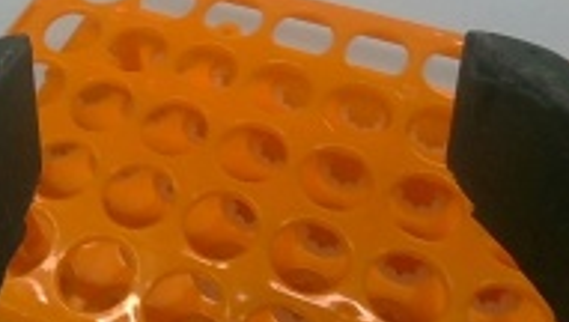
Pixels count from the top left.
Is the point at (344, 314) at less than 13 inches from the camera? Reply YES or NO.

YES

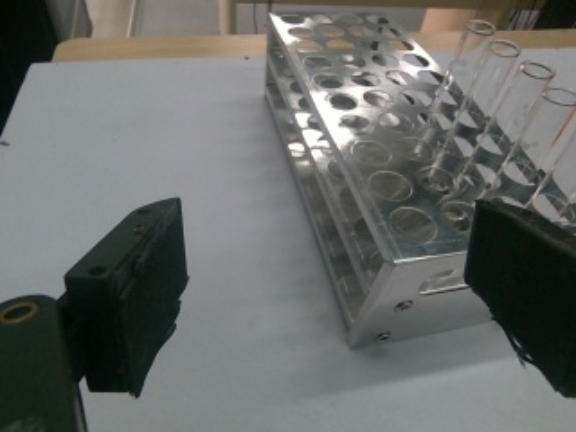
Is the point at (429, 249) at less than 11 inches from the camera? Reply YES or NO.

YES

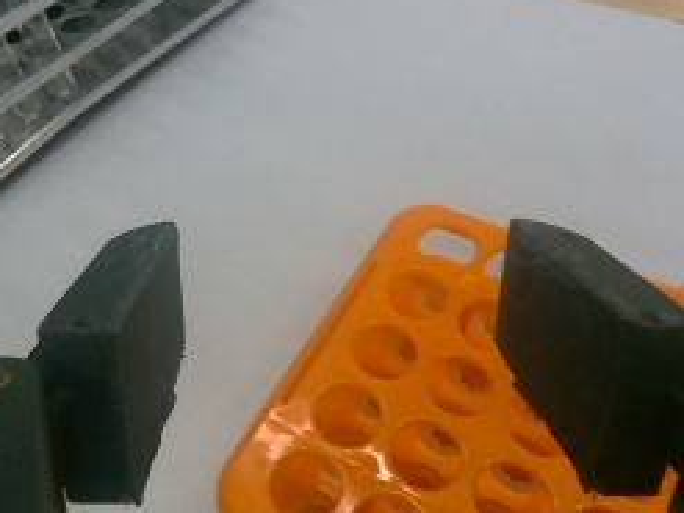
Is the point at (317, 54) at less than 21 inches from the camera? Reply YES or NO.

YES

